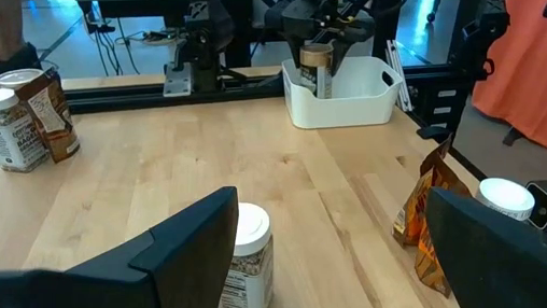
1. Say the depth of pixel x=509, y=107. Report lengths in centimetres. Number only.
205.8
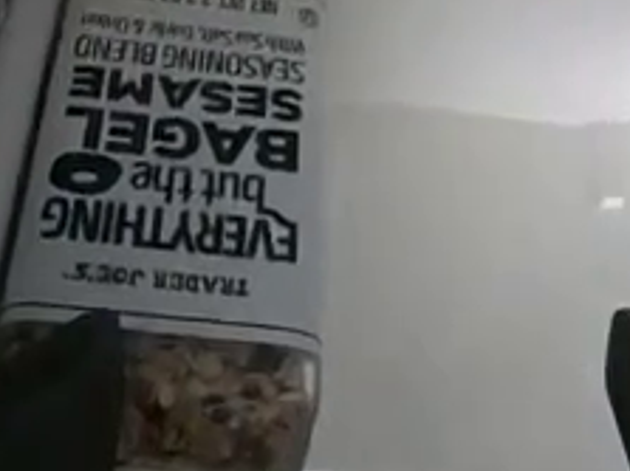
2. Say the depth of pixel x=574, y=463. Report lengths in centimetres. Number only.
17.6
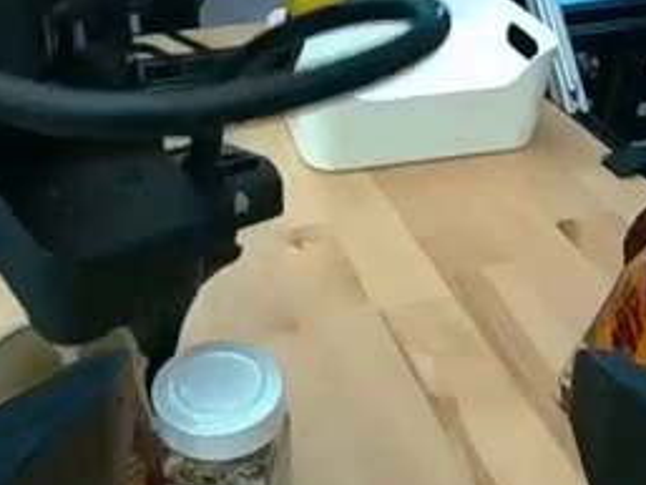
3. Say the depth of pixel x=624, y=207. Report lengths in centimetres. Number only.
55.9
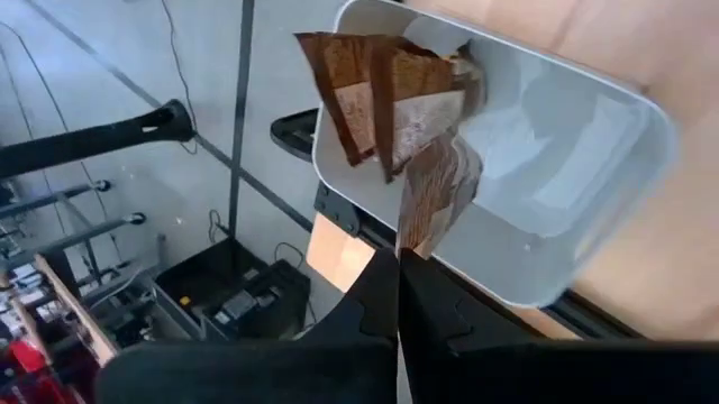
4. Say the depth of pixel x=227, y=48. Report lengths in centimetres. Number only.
166.9
